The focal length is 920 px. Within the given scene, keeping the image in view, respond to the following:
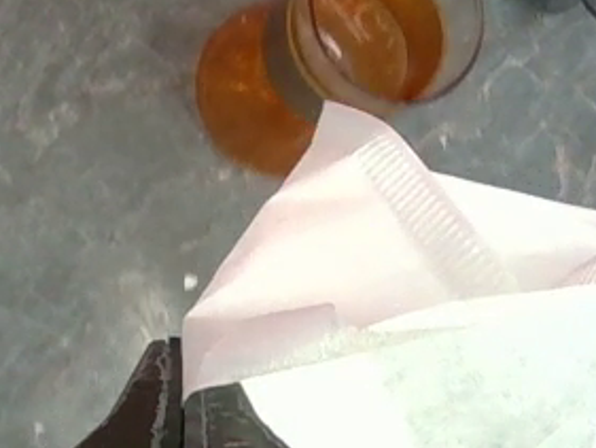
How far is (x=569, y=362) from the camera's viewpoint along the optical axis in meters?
0.160

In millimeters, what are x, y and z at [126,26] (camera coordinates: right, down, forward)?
(-84, -96, 440)

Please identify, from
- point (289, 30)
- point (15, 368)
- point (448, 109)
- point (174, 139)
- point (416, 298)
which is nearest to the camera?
point (416, 298)

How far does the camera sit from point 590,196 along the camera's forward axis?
20.77 inches

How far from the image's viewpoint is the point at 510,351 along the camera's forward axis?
15.8cm

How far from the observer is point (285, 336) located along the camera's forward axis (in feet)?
0.446

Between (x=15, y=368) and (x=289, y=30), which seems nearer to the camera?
(x=289, y=30)

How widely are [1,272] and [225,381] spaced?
0.309 meters

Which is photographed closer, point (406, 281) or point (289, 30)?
point (406, 281)

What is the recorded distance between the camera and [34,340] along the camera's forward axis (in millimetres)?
408

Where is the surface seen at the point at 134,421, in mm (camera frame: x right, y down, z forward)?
(-19, 23, 103)

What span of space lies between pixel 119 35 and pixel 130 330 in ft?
0.466

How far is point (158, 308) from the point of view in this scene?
0.431 meters

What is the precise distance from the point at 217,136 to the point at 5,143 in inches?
3.96

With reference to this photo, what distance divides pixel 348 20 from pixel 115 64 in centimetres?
12.6

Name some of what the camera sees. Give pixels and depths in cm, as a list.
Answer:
- white paper coffee filter (524, 372): 15.9 cm

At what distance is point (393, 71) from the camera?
0.373 metres

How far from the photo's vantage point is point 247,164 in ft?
1.479
